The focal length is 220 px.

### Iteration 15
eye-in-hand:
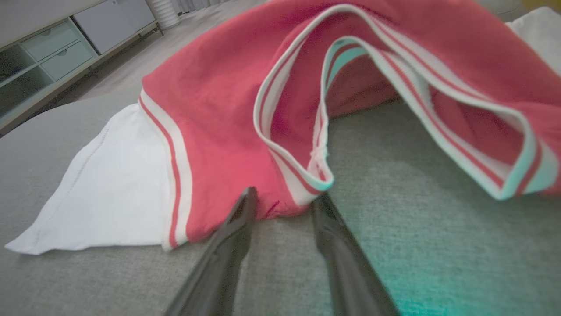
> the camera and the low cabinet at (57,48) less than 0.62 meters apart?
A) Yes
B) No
B
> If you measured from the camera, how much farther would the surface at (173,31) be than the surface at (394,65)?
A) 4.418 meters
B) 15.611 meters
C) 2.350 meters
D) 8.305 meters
C
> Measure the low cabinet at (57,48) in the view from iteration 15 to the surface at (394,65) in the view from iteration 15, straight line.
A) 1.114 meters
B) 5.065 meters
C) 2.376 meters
C
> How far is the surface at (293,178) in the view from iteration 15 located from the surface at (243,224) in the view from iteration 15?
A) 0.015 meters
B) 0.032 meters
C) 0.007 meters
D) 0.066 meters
B

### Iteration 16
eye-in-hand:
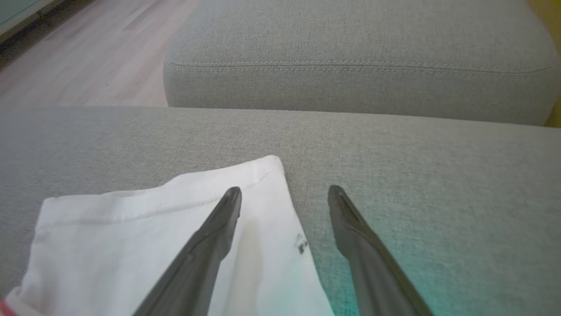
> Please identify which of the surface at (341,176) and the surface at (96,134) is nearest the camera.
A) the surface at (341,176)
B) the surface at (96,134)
A
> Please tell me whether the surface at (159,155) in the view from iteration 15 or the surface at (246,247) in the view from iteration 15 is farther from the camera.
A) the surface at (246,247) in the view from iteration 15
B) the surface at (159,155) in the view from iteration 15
B
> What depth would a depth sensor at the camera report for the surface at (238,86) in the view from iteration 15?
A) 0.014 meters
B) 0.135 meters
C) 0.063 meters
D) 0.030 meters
B
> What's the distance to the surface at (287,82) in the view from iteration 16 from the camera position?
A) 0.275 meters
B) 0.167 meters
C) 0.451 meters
A
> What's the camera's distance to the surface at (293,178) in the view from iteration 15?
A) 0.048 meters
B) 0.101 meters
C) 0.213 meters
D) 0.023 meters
B
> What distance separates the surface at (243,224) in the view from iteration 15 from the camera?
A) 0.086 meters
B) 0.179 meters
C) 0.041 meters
A
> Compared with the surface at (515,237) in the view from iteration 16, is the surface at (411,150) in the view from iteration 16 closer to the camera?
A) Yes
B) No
B
